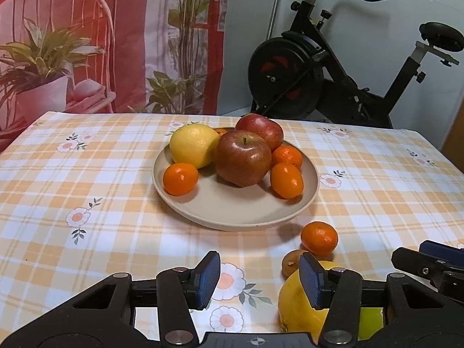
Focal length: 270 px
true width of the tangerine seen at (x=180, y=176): 1.5 in
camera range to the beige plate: 11.5 in
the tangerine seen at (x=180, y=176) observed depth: 11.0 in
